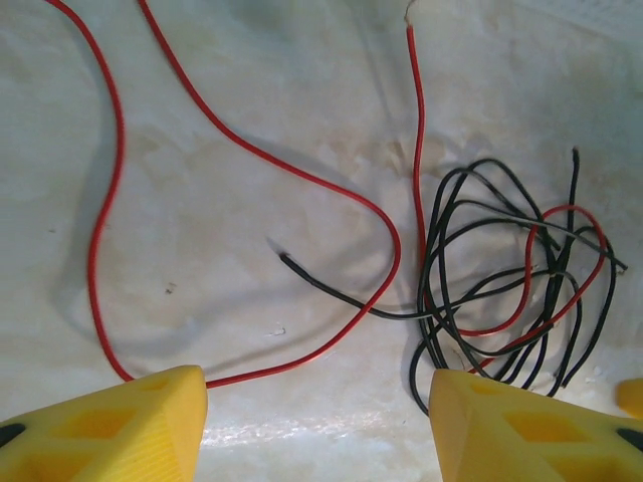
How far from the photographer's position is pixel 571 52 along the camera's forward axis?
11.02 inches

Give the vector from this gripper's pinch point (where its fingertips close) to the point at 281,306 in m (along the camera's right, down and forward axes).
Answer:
(-0.017, -0.003, 0.107)

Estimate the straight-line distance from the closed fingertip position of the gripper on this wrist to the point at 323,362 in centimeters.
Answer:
11.7

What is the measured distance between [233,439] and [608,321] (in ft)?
0.91

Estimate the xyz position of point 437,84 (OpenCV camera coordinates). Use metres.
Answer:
(0.074, -0.096, 0.237)

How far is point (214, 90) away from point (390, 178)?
104 mm

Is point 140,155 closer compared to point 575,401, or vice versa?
point 140,155

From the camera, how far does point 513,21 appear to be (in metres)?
0.26

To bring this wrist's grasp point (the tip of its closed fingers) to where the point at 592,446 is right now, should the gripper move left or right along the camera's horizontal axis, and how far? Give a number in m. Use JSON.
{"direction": "right", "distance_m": 0.042}

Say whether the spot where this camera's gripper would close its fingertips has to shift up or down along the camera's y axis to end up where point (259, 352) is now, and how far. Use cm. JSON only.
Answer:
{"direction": "down", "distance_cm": 2.0}

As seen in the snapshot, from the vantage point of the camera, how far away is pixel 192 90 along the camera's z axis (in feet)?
0.60

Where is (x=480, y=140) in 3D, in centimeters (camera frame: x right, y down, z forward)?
(10.5, -6.6, 24.8)

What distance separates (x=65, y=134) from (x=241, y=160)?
76mm

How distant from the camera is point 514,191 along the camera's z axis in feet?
0.85

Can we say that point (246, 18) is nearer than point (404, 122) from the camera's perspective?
Yes

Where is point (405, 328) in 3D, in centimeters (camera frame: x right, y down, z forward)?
(5.2, 4.8, 22.6)

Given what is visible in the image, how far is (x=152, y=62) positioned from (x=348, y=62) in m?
0.10

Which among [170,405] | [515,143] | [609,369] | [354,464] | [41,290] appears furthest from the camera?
[609,369]

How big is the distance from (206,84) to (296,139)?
0.05 m

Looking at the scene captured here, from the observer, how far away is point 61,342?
16.5 centimetres

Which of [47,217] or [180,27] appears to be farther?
[180,27]

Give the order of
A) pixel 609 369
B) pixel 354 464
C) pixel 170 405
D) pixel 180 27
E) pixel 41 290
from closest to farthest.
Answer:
pixel 170 405, pixel 41 290, pixel 180 27, pixel 354 464, pixel 609 369

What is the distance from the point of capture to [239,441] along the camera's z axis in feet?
0.63

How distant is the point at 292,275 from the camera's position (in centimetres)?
20.3

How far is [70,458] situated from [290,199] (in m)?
0.16

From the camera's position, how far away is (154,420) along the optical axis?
6.7 cm

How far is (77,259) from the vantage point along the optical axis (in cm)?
16.8
